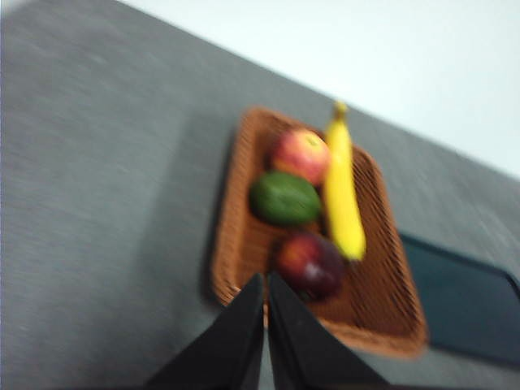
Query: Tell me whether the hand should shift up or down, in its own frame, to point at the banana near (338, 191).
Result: Down.
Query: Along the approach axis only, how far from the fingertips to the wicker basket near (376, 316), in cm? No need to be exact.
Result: 19 centimetres.
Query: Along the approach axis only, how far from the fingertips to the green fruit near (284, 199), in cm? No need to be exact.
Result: 24 centimetres.
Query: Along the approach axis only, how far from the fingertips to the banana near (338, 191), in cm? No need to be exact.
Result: 30 centimetres.
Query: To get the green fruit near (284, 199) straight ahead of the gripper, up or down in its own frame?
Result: Down.
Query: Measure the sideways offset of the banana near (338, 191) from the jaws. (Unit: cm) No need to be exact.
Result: Right by 8 centimetres.
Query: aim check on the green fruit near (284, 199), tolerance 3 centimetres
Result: No.
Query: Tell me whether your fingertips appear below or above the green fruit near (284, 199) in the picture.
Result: Below.
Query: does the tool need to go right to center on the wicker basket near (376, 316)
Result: Yes.
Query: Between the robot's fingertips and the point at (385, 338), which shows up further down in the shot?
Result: The point at (385, 338).
